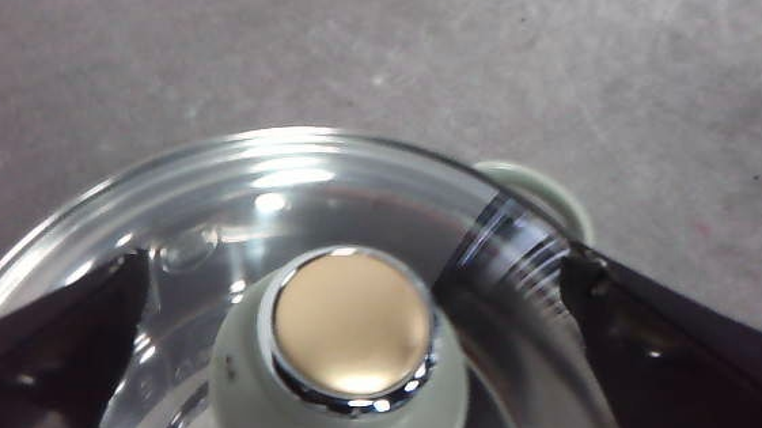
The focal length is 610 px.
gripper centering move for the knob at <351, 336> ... Left 2 mm; down 25 mm.
